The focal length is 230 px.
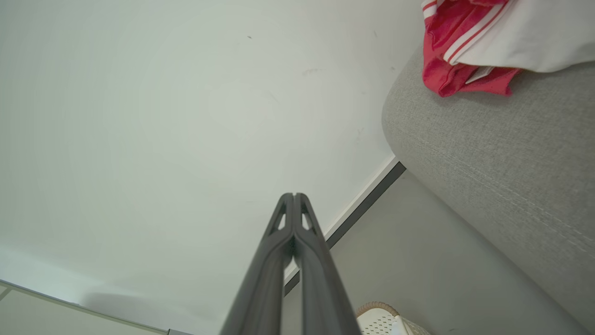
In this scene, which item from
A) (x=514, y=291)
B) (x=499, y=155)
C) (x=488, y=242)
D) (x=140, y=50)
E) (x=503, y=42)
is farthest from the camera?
(x=140, y=50)

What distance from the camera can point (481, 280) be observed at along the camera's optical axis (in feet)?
1.41

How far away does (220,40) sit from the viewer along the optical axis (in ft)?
1.73

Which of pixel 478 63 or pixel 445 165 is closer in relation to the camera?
pixel 478 63

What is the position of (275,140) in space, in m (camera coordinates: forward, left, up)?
(0.653, 0.056, 0.132)

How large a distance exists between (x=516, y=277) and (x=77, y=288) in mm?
1388

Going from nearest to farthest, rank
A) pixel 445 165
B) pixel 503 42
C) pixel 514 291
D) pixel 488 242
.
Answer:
pixel 503 42 < pixel 445 165 < pixel 514 291 < pixel 488 242

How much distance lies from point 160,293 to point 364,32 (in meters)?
1.15

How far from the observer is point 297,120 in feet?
2.07

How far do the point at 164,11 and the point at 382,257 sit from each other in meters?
0.83

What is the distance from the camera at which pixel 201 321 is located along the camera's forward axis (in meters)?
1.03

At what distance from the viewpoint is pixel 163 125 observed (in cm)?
61.0

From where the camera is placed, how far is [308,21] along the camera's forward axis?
0.52 metres

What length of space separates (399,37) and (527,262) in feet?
1.88

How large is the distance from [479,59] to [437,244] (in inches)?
18.87

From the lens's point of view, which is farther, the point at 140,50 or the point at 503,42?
the point at 140,50

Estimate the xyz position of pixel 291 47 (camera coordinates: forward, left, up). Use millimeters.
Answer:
(545, 8, 337)

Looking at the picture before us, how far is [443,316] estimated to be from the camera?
1.507 ft

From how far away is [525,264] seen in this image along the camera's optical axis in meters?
0.20

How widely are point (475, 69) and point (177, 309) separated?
1216 mm

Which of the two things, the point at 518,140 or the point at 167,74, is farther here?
the point at 167,74

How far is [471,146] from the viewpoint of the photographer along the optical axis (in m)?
0.22

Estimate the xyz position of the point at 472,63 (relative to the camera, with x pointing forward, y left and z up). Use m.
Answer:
(0.187, -0.154, 0.106)
